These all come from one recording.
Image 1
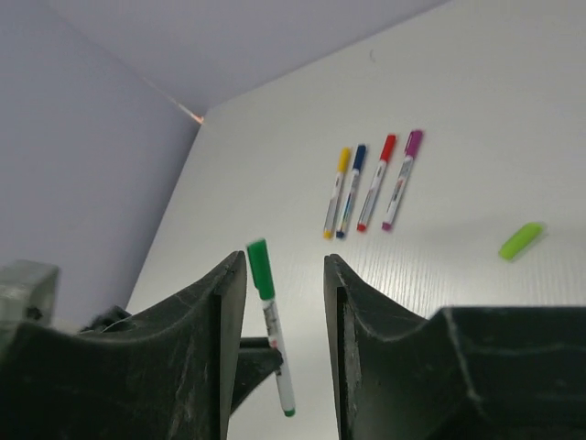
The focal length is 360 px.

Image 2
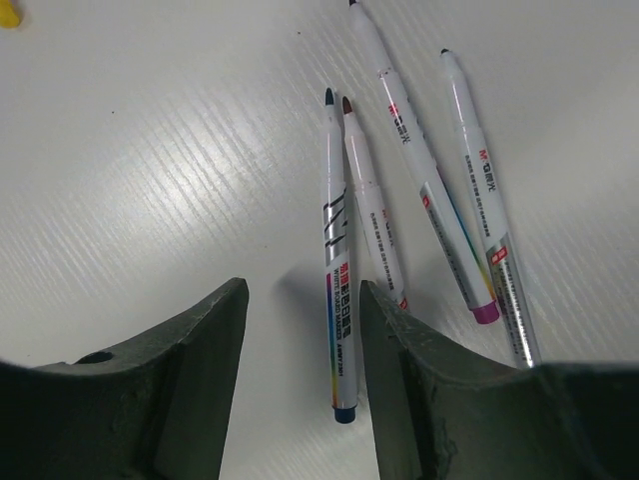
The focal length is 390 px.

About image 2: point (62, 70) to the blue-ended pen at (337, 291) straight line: 15.8cm.
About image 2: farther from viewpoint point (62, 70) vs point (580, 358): Point (62, 70).
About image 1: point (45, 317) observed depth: 21.6cm.
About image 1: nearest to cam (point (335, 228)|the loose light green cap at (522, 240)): The loose light green cap at (522, 240).
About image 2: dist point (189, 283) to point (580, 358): 16.2cm.
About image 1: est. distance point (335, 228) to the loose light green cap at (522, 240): 21.8cm.
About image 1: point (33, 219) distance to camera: 65.6cm.
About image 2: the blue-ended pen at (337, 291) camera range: 15.7cm.
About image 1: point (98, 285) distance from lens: 73.4cm.
